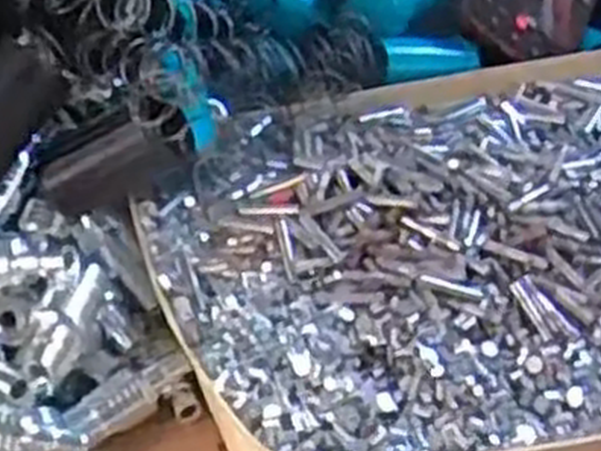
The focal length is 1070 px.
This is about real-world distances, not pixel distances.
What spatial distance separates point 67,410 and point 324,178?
0.461ft

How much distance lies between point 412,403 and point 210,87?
207 millimetres

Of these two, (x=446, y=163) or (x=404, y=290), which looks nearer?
(x=404, y=290)

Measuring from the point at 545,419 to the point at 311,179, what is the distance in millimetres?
143

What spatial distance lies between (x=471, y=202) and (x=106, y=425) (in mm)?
179

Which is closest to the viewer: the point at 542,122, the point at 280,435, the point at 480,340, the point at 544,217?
the point at 280,435

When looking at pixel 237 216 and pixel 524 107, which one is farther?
pixel 524 107

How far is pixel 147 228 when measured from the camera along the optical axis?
1.557 ft

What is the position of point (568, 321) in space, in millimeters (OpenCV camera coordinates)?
(111, 40, 435)

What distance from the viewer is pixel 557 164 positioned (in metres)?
0.496

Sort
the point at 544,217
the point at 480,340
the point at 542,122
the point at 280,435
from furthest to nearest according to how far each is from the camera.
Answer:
1. the point at 542,122
2. the point at 544,217
3. the point at 480,340
4. the point at 280,435

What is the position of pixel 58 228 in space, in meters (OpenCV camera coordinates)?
(-0.105, 0.001, 0.478)

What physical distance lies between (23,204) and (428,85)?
0.217 m

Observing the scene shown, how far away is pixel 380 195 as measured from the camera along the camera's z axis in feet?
1.497

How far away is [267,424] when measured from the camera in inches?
15.21

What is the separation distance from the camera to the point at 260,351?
1.343 ft

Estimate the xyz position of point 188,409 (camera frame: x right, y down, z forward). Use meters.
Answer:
(-0.045, 0.075, 0.445)

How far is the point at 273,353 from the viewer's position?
0.408m

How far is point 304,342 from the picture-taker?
0.411 m

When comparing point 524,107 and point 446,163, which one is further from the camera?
point 524,107

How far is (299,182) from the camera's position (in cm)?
46.6

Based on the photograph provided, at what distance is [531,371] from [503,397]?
20 mm

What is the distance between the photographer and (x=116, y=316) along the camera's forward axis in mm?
455
